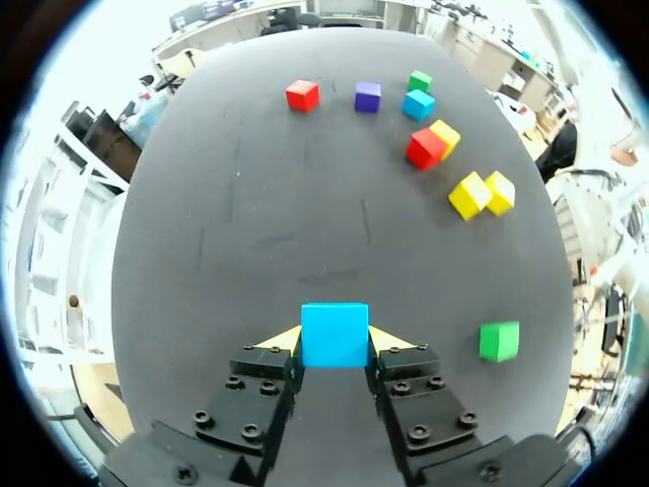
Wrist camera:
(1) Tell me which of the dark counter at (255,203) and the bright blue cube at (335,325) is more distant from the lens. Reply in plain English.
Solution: My answer is the dark counter.
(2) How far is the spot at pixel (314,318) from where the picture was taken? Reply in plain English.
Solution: It's 101 mm away.
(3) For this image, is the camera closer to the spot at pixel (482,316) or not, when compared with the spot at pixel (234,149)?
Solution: yes
